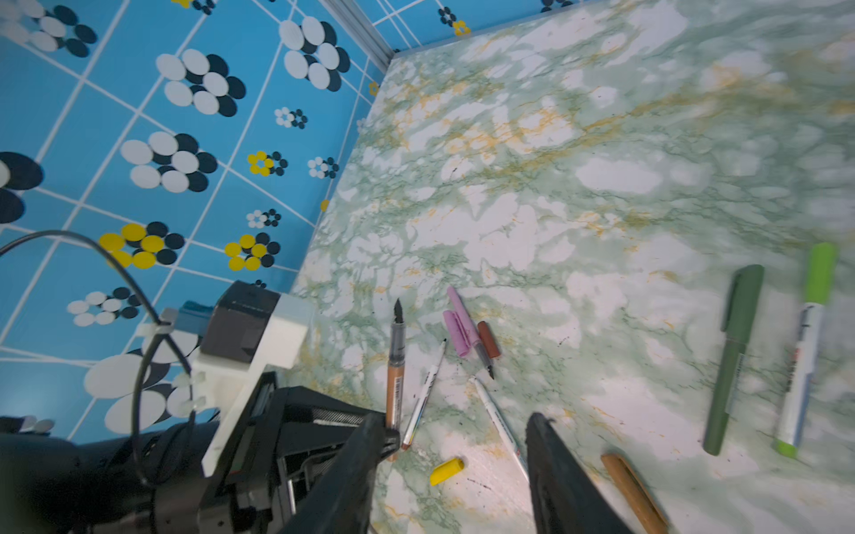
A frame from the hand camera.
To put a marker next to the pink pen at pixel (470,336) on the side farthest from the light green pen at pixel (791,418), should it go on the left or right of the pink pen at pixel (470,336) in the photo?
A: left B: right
A: left
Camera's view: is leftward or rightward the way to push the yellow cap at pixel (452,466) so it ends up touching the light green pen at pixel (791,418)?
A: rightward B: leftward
A: rightward
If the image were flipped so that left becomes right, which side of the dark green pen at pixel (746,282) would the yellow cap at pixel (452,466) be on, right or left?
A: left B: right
B: right
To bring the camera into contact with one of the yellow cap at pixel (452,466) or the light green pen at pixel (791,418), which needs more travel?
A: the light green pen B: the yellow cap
B: the yellow cap
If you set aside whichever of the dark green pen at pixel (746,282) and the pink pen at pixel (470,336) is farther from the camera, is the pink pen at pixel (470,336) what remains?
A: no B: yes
A: no
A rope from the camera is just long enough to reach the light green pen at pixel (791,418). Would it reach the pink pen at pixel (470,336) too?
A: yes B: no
B: no
